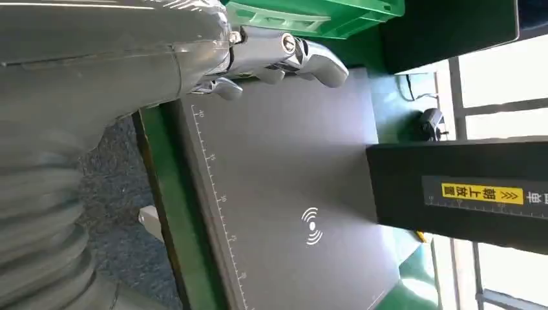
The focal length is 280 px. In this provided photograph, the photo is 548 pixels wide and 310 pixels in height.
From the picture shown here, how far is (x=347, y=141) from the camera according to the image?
0.48 meters

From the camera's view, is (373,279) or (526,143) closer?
(526,143)

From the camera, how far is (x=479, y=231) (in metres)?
0.40

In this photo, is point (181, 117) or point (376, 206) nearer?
point (181, 117)

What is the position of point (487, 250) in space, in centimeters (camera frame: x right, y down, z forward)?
(235.9, 106.9, 308.9)

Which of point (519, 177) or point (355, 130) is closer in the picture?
point (519, 177)

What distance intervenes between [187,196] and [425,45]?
532mm

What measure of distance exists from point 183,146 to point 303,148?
17.4 centimetres

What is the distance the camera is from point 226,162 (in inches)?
12.86

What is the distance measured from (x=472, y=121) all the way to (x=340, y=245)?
3.18m

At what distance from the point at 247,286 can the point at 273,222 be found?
8.3 centimetres

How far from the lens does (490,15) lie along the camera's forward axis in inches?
17.93

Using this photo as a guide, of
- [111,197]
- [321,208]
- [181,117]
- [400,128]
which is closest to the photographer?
[181,117]

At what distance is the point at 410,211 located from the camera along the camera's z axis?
47.7 centimetres

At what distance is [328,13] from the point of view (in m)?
0.40

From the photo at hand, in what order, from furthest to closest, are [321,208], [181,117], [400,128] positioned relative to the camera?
[400,128], [321,208], [181,117]

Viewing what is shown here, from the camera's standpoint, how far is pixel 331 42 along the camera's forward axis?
505mm

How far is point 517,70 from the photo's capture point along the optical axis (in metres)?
2.57

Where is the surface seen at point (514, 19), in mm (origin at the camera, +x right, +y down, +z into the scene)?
(373, -217, 434)

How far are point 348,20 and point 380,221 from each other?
36.0 centimetres

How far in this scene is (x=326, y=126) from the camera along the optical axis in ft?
1.45

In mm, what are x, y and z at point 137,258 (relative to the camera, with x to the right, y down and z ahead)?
(-483, 349, 943)

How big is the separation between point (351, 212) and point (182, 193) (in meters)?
0.29
